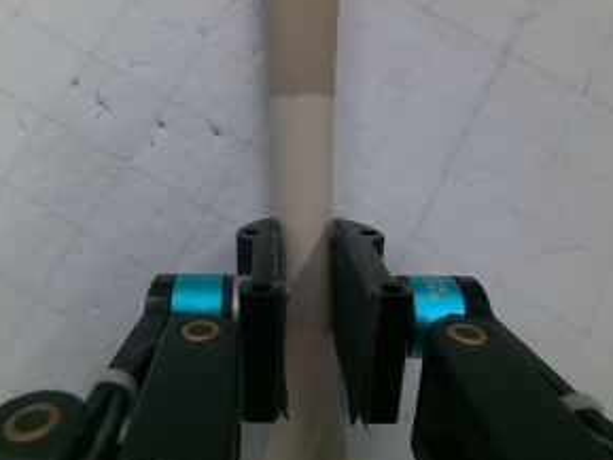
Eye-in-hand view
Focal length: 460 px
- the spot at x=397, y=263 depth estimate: 11.7 centimeters.
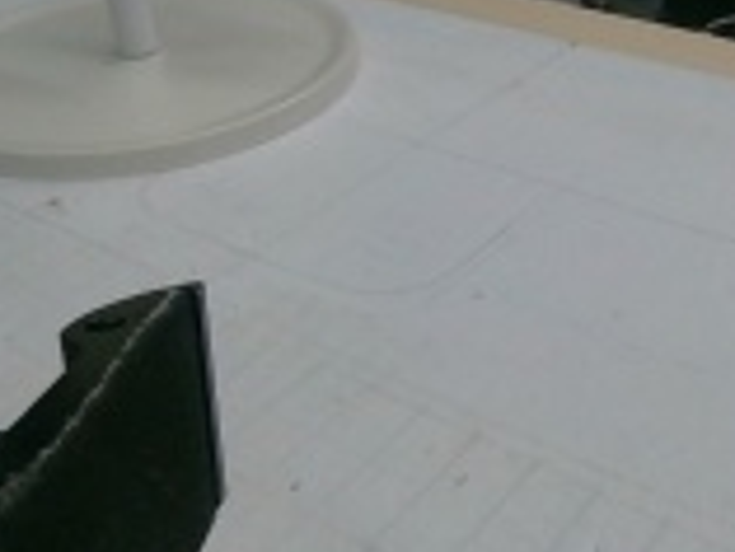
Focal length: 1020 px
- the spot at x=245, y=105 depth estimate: 45.0 centimeters.
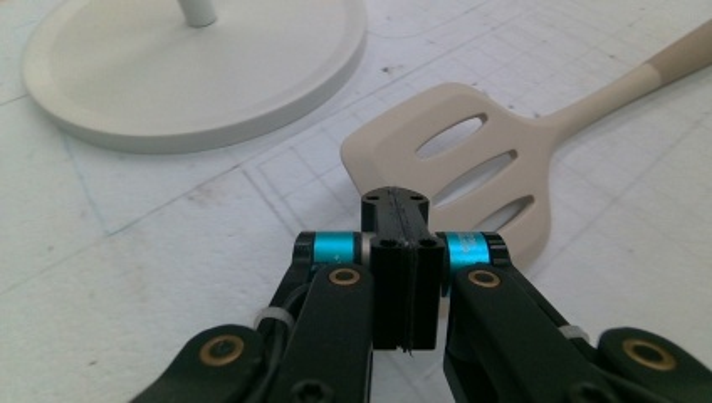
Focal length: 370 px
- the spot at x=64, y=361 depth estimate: 13.1 centimeters.
